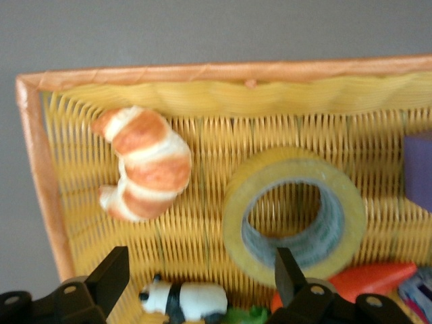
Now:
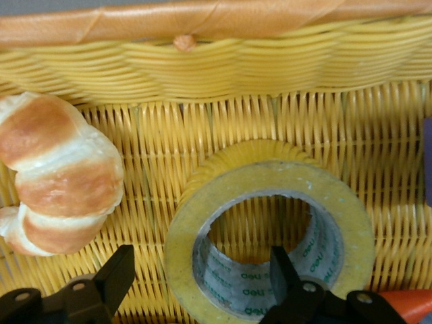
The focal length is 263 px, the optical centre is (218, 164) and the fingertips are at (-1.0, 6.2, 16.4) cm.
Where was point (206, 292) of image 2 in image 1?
[248, 249]
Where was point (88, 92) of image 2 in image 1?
[171, 107]
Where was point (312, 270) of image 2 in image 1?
[321, 239]
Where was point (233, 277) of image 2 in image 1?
[263, 244]
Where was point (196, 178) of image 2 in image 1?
[240, 171]
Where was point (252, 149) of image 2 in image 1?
[281, 152]
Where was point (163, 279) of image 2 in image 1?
[207, 248]
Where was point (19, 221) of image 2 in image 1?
[119, 195]
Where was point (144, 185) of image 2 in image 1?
[200, 175]
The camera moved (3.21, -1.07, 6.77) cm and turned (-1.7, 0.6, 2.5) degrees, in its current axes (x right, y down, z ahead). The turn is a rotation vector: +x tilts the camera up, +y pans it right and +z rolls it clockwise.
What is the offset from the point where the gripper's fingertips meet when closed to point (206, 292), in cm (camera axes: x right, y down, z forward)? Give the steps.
In image 1: (248, 249)
Lens distortion: small
Without the rotation = (248, 249) rotated by (1.7, -0.6, -2.5) degrees = (248, 239)
Disparity in y = 239 - 292 = -53 px
Pixels from centre = 239 - 164 = 75 px
Depth = (focal length * move down - pixels from centre * move ahead) / disparity = (263 * (-1.07) - 75 * 6.77) / (-53) = (-281.41 - 507.75) / (-53) = -789.16 / (-53) = 14.9 cm
Right of the camera = (x - centre x) * depth / focal length = (206 - 218) * 14.9 / 263 = -0.7 cm
Down from the camera = (y - centre y) * depth / focal length = (292 - 164) * 14.9 / 263 = 7.3 cm
From the fingertips = (right, down, depth) - fingertips = (-0.7, 7.3, 14.9) - (-1.0, 6.2, 16.4) = (0.3, 1.1, -1.5) cm
Would the fingertips close on that exact spot? yes
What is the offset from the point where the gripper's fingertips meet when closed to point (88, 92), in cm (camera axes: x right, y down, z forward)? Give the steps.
In image 1: (171, 107)
Lens distortion: small
Without the rotation = (171, 107) rotated by (1.7, -0.6, -2.5) degrees = (165, 101)
Disparity in x = 165 - 88 = 77 px
Pixels from centre = 165 - 218 = -53 px
Depth = (focal length * move right - pixels from centre * move ahead) / disparity = (263 * 3.21 - (-53) * 6.77) / 77 = (844.23 - (-358.81)) / 77 = 1203.04 / 77 = 15.6 cm
Right of the camera = (x - centre x) * depth / focal length = (88 - 218) * 15.6 / 263 = -7.7 cm
Down from the camera = (y - centre y) * depth / focal length = (92 - 164) * 15.6 / 263 = -4.3 cm
From the fingertips = (right, down, depth) - fingertips = (-7.7, -4.3, 15.6) - (-1.0, 6.2, 16.4) = (-6.7, -10.5, -0.8) cm
Would the fingertips close on that exact spot? no
